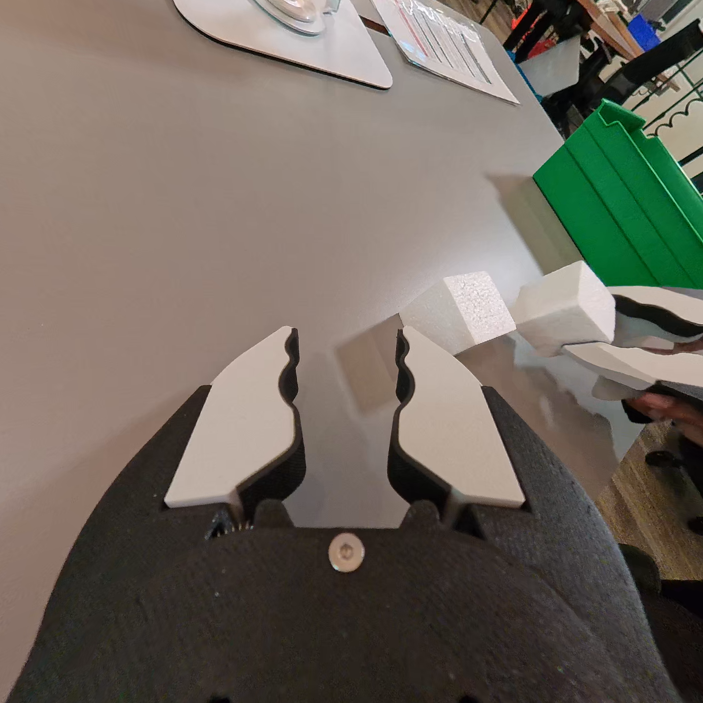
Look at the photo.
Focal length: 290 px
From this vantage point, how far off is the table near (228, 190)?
The table near (228, 190) appears at a camera distance of 19.5 centimeters.

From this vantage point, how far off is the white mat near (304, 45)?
The white mat near (304, 45) appears at a camera distance of 28.7 centimeters.

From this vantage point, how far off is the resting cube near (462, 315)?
The resting cube near (462, 315) appears at a camera distance of 18.1 centimeters.

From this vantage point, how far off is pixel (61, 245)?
Pixel (61, 245) appears at a camera distance of 14.1 centimeters.

